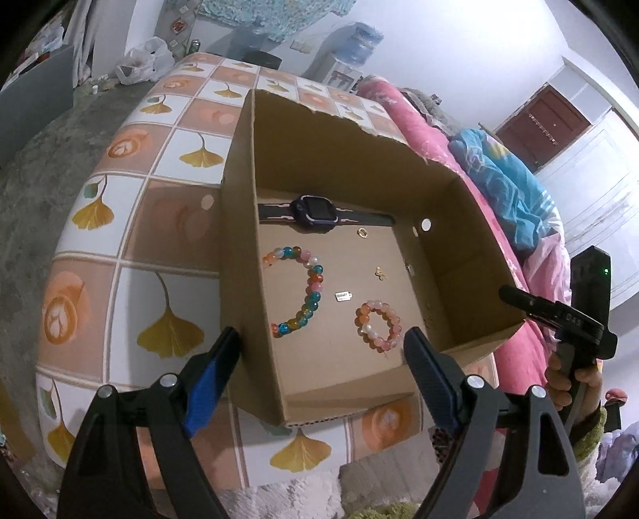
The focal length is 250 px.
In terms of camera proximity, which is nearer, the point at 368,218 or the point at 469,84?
the point at 368,218

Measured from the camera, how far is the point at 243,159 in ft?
0.445

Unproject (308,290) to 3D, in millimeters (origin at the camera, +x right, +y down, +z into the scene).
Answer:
(-10, 19, 223)

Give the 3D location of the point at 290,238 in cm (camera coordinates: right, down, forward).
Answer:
(-2.8, -3.1, 24.0)

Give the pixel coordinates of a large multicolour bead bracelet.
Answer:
(306, 292)

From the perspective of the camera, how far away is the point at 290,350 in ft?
0.631

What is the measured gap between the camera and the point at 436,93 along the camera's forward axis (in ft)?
5.590

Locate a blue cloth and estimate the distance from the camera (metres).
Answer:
[507,188], 0.580 metres

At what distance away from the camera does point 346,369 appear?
207 millimetres

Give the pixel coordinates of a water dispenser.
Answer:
(359, 40)

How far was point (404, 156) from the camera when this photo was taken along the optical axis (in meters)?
0.250

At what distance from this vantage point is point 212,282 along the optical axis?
0.186 metres

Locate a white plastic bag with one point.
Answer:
(148,60)

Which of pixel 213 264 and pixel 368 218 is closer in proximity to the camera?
pixel 213 264

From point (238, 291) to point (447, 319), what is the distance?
28.7 cm

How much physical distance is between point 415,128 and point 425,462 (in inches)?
29.99

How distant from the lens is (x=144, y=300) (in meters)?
0.150

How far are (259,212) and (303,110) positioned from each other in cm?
10.6

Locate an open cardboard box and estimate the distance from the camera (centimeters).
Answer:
(240, 224), 12.7 centimeters

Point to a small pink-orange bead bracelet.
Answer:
[377, 324]

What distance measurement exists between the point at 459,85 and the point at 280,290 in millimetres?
2650

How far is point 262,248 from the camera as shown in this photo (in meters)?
0.221

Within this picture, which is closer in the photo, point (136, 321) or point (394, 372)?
point (136, 321)
